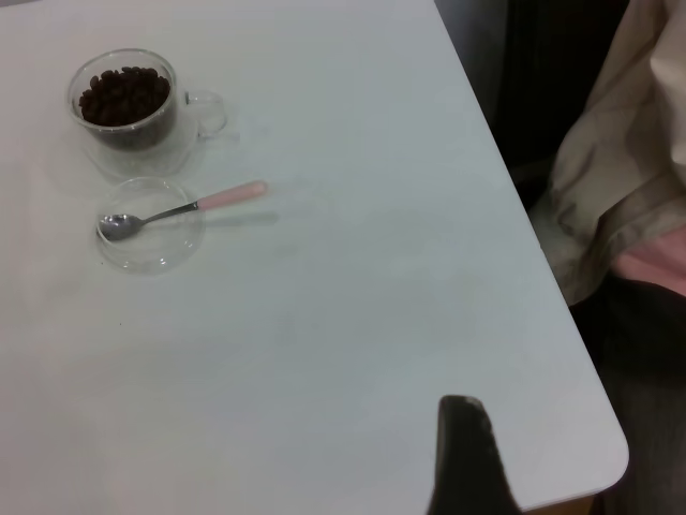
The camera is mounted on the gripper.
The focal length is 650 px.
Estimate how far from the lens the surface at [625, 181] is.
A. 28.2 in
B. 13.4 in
A. 28.2 in
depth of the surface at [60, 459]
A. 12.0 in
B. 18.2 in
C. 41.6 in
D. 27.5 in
B. 18.2 in
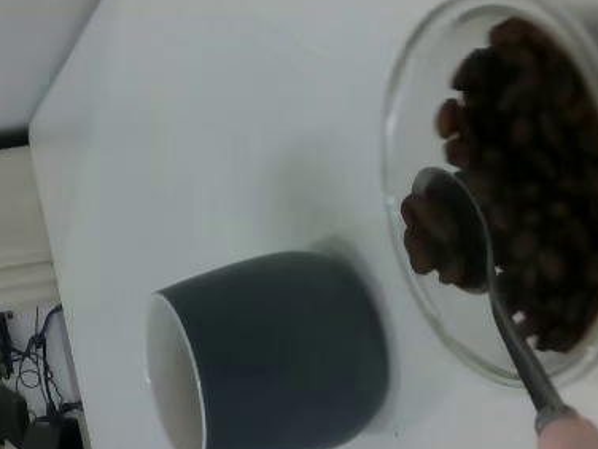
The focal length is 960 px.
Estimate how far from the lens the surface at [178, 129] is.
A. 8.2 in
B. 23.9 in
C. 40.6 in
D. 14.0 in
B. 23.9 in
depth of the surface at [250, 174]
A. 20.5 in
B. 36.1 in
A. 20.5 in
